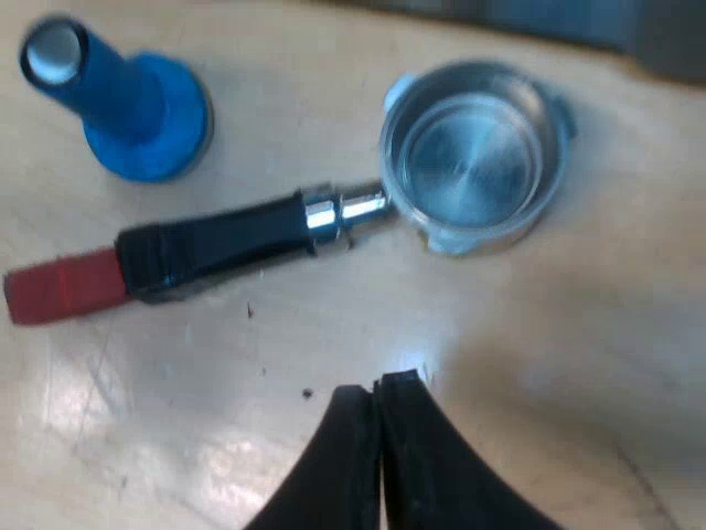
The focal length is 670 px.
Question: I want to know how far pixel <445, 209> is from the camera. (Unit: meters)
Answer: 0.228 meters

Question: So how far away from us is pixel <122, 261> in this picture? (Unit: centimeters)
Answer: 24.6 centimeters

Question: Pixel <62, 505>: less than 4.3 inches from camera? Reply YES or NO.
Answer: NO

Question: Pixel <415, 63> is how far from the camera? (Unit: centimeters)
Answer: 26.2 centimeters

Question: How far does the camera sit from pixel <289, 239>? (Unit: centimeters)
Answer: 24.0 centimeters

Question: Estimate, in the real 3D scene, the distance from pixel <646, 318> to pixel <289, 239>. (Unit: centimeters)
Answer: 13.0 centimeters

